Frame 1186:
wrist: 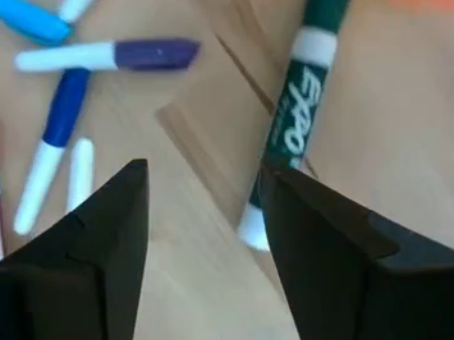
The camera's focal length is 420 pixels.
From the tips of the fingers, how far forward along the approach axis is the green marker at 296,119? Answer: approx. 2.5 inches
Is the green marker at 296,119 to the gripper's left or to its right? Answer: right
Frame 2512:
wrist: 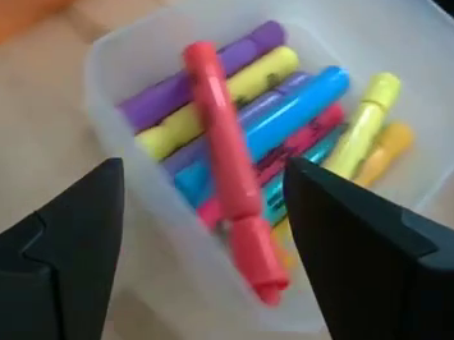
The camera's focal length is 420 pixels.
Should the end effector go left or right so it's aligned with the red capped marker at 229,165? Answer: right
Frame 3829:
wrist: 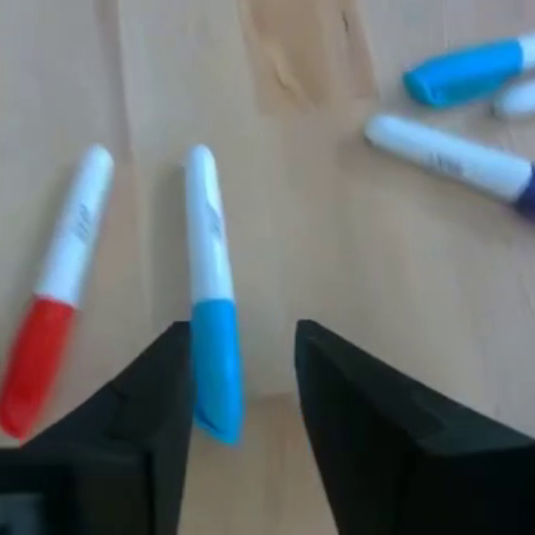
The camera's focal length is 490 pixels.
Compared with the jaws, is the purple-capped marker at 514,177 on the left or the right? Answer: right
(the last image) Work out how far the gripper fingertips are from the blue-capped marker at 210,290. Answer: approx. 1.3 inches
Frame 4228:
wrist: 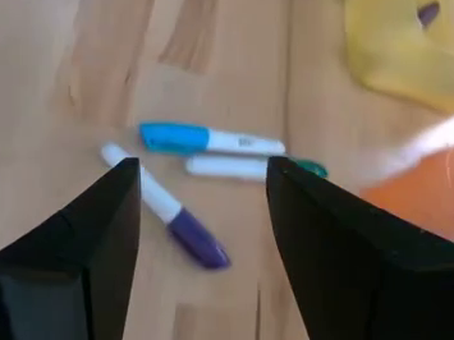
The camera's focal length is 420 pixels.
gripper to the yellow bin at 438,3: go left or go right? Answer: right
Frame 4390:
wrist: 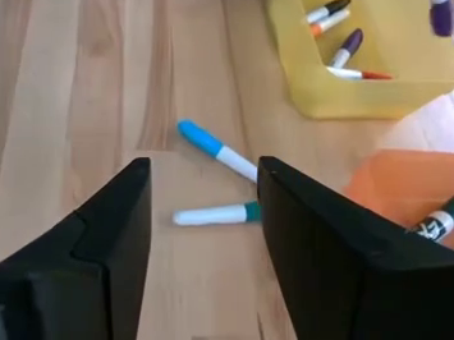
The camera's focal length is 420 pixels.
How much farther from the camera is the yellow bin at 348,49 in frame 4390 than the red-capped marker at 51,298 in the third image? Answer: 10.0 inches
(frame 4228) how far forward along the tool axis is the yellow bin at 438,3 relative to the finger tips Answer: approx. 10.2 inches
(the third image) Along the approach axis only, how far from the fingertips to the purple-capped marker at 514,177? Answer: approx. 2.0 inches
